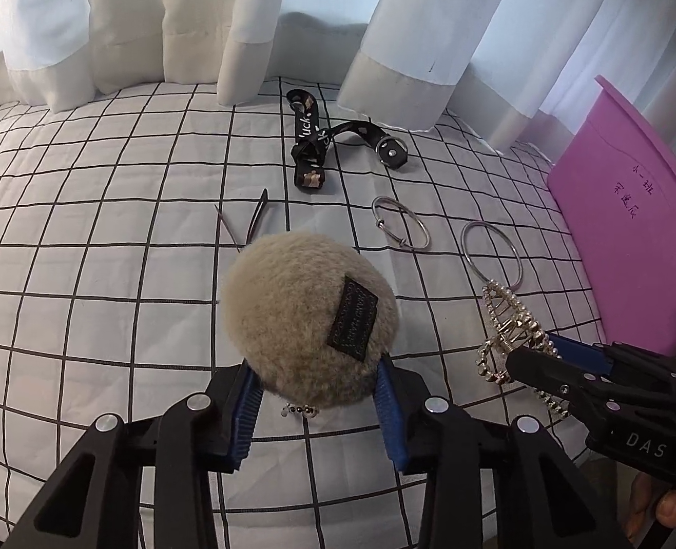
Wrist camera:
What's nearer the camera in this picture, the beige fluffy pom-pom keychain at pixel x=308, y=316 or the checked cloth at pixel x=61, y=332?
The beige fluffy pom-pom keychain

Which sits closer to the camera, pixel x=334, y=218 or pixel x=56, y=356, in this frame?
Pixel x=56, y=356

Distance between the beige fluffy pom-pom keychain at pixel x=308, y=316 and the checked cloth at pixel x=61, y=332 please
160 millimetres

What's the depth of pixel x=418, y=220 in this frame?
247 millimetres

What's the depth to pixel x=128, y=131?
215 millimetres

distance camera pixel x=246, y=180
220 millimetres

